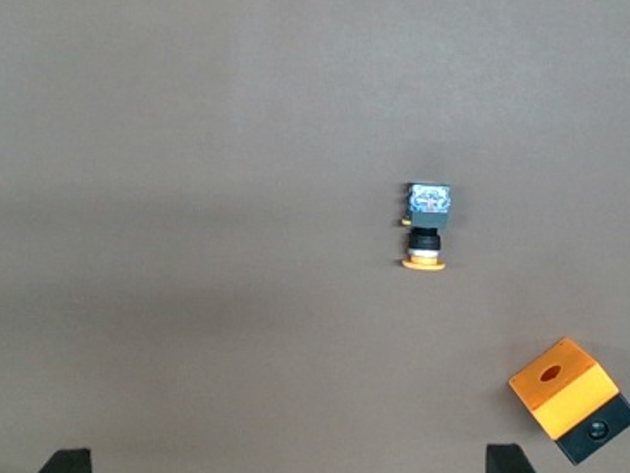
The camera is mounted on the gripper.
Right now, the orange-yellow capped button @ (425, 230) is 45 cm from the gripper tips.
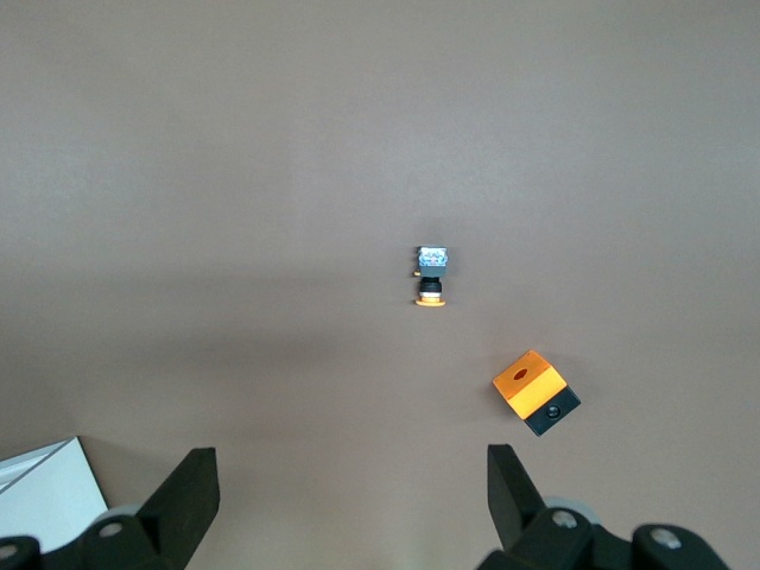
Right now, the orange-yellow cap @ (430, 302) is 44 cm from the gripper tips.
